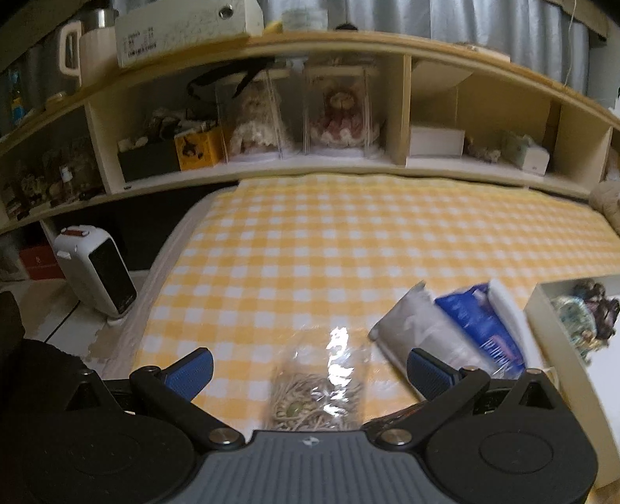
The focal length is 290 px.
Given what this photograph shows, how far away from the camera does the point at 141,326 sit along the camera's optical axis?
0.289 m

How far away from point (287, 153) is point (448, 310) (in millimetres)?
525

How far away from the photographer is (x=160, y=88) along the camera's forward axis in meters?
0.661

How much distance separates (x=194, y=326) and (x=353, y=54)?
23.04 inches

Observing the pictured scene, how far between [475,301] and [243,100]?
0.605 m

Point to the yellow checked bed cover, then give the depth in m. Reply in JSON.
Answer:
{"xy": [350, 239], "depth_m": 0.421}

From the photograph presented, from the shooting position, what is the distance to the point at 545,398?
6.0 cm

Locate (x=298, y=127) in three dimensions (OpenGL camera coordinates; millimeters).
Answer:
(-27, 300, -659)

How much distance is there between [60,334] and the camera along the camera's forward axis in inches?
22.21

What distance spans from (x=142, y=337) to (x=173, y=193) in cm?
45.5

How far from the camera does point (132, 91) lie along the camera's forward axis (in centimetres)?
61.5

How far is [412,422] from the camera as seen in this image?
6.1 centimetres

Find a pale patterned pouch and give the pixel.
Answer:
[574,317]

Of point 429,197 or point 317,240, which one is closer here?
point 317,240

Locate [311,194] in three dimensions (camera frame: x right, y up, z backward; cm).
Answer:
(0.2, 10.5, -53.0)

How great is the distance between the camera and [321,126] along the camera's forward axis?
0.640 meters

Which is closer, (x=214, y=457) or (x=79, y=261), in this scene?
(x=214, y=457)

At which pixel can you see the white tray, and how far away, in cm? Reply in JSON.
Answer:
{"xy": [547, 317], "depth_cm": 26.2}

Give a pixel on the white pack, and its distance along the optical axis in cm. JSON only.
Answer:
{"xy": [421, 333], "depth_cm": 25.4}

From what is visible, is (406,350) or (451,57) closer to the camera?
(406,350)

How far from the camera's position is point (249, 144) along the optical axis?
63.7cm

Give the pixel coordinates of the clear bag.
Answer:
(322, 388)
